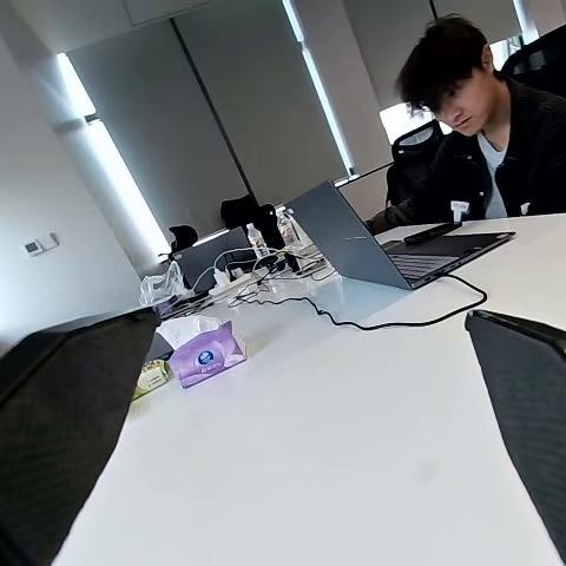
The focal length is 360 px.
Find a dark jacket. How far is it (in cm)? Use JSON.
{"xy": [550, 171], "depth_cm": 90.9}
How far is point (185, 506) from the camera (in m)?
0.369
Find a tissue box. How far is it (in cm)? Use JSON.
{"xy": [215, 350], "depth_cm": 66.0}
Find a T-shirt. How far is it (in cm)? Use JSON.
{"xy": [494, 211], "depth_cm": 104.9}
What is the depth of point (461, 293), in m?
0.611
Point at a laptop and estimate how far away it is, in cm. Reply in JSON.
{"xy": [324, 212], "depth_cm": 74.6}
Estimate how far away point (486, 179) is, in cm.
105.6
